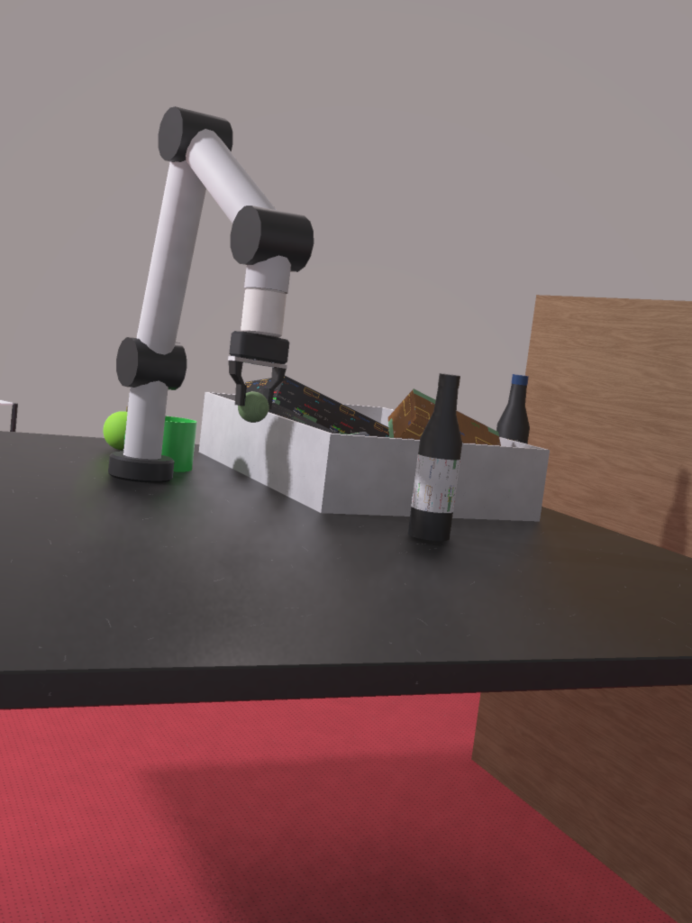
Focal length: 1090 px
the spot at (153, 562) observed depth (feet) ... 4
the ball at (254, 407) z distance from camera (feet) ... 5
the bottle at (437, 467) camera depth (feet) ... 5
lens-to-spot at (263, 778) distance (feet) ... 8
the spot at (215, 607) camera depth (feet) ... 3
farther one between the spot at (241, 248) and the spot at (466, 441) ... spot at (466, 441)
